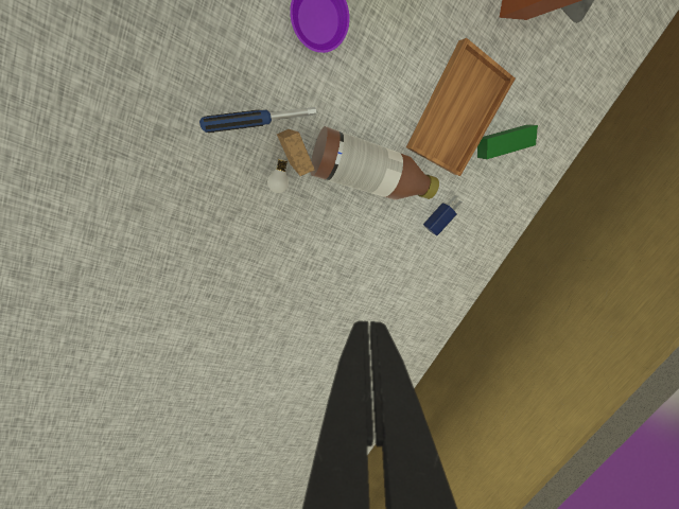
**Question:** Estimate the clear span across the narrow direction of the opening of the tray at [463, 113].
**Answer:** 8 centimetres

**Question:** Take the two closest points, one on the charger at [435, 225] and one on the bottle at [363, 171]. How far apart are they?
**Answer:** 4 centimetres

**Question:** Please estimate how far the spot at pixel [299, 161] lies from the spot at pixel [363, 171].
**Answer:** 8 centimetres

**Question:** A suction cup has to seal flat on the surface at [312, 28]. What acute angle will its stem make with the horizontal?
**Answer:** 90°

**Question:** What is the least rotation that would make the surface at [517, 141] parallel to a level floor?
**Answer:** 0°

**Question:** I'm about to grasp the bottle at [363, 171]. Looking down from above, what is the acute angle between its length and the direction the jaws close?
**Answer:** 17°

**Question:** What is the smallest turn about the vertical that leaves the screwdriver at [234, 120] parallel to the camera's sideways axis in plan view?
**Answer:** 7°

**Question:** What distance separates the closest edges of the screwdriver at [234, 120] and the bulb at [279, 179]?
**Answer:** 4 centimetres

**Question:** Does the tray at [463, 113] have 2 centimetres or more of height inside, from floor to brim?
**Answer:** No

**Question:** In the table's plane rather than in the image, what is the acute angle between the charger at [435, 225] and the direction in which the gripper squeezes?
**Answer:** 50°

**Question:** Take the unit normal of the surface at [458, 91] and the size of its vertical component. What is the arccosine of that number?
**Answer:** 0°

